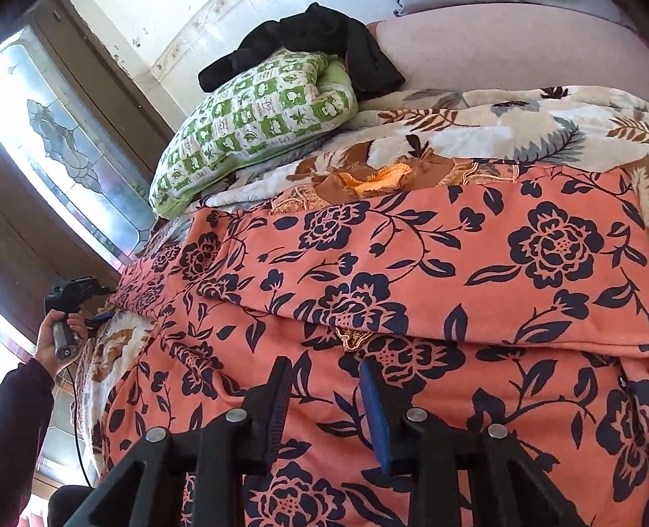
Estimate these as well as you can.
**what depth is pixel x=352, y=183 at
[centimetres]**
28.2

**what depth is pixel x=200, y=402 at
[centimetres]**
16.8

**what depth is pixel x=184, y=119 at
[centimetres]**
98.3

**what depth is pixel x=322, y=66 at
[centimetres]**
40.5

